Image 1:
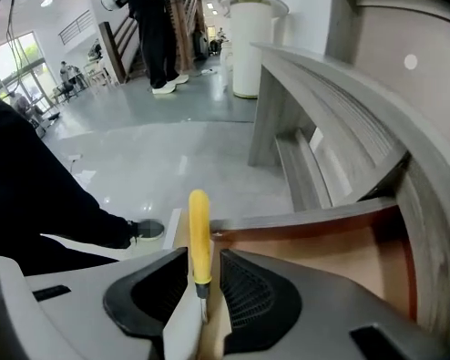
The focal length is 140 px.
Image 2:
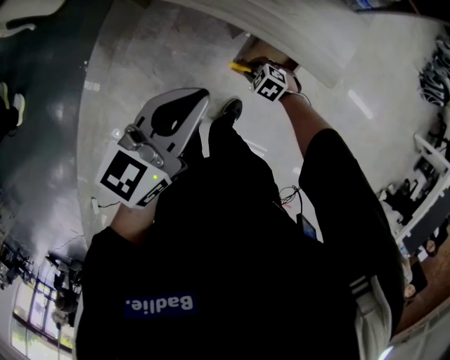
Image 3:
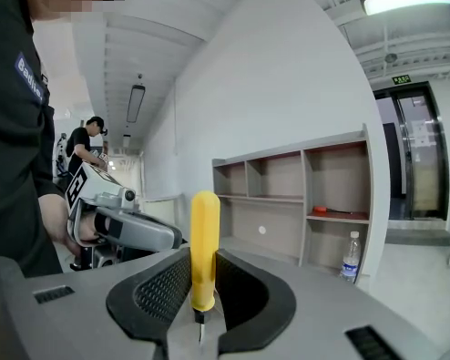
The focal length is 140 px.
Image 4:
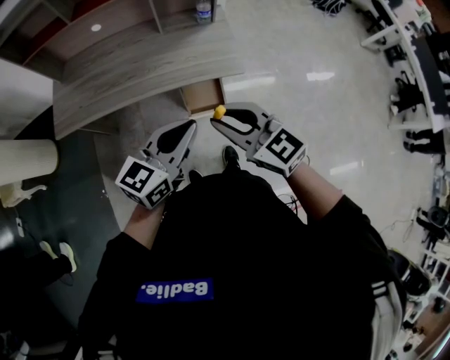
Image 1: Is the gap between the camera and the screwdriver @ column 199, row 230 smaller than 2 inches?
Nope
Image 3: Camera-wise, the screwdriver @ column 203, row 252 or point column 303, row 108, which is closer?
The screwdriver @ column 203, row 252
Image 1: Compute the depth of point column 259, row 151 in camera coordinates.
34.7 inches
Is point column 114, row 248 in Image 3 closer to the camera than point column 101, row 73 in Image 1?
Yep
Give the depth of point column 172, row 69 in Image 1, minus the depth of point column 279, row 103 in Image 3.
19.1 inches
